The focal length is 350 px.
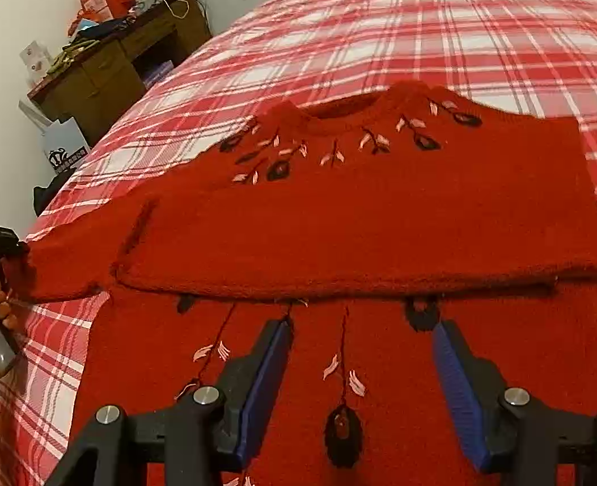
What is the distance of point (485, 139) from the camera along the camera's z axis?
0.234 m

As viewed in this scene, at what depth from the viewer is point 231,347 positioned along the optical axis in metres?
0.201

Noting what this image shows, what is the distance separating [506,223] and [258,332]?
159mm

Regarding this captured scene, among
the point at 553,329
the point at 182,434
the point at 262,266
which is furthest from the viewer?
the point at 262,266

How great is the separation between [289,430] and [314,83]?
0.378 metres

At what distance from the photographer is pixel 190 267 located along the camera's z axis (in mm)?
249

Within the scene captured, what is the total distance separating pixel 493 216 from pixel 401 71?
24.4 cm

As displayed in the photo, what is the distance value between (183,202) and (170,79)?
1.622 ft

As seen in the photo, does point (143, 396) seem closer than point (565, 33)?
Yes

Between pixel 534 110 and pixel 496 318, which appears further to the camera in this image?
pixel 534 110

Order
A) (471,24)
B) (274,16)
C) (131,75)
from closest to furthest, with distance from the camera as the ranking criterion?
(471,24) < (274,16) < (131,75)

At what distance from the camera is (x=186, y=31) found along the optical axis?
6.035 ft

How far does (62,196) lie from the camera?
0.470 meters

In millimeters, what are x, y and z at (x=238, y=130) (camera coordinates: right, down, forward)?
(-73, -131, 393)

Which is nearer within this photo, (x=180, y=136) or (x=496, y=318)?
(x=496, y=318)

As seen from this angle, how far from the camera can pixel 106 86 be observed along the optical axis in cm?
141.4

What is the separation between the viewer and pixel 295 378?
6.80 inches

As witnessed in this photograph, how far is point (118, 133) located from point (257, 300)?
0.502 metres

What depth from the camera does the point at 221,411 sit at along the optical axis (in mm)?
76

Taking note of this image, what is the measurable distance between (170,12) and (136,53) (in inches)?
15.71

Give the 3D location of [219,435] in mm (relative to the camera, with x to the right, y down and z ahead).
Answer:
(-20, 44, 70)

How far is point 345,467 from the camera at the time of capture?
13.4cm

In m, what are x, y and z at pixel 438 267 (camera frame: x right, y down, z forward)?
(0.073, 0.013, 0.172)
